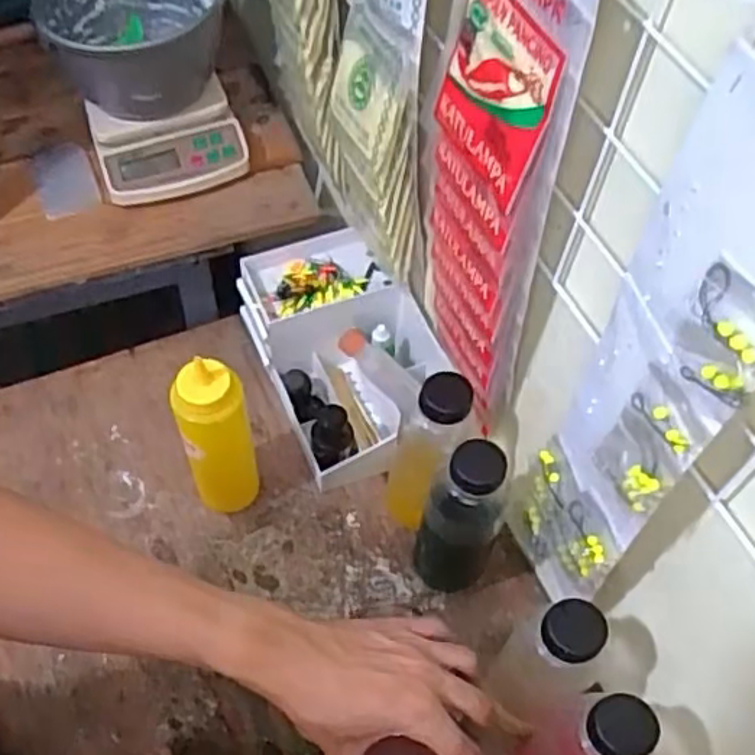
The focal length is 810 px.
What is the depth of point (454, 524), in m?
0.646
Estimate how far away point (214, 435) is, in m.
0.689
